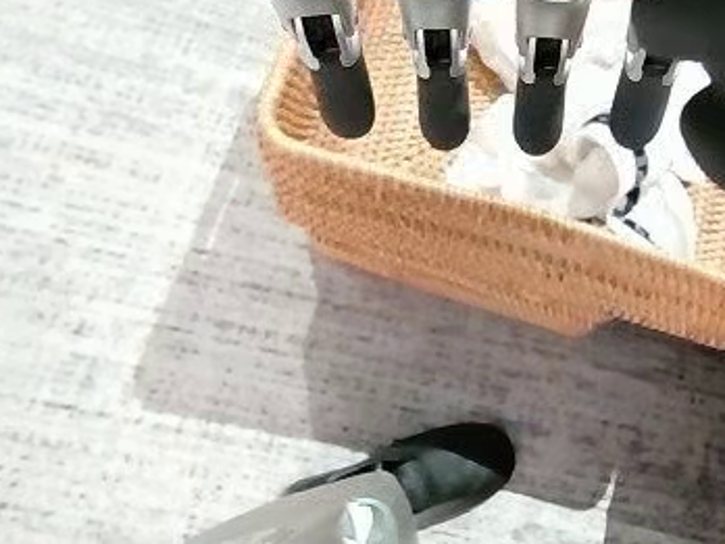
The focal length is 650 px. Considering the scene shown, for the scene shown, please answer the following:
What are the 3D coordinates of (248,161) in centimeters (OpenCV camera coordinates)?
(-9.6, -9.7, 59.4)

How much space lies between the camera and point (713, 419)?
1.772 ft

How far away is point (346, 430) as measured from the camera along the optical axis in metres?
0.530

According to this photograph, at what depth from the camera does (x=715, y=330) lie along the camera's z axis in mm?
406

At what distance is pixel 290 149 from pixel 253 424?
254mm

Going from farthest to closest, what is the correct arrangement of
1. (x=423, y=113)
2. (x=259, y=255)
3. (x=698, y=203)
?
(x=259, y=255) > (x=698, y=203) > (x=423, y=113)

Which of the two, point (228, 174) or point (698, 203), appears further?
point (228, 174)

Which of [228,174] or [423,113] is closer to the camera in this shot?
[423,113]

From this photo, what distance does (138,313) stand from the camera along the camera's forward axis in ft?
1.809

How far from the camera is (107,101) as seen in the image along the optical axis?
605mm

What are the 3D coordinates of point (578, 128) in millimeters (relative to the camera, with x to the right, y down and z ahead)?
(139, -94, 404)

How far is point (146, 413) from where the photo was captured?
0.530 metres

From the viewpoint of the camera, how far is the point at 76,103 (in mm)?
603

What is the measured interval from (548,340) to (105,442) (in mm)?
358

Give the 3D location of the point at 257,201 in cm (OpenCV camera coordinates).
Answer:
(-8.8, -6.1, 58.3)

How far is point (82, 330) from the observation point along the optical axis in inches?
21.51

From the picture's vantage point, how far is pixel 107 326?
54.8 cm

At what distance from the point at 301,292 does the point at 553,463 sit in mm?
256

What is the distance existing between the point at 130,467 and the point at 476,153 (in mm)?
344

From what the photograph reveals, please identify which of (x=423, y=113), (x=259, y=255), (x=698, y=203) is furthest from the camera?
(x=259, y=255)

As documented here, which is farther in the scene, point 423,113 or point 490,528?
point 490,528

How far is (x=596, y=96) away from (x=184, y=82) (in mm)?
374

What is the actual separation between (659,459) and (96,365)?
0.463 meters
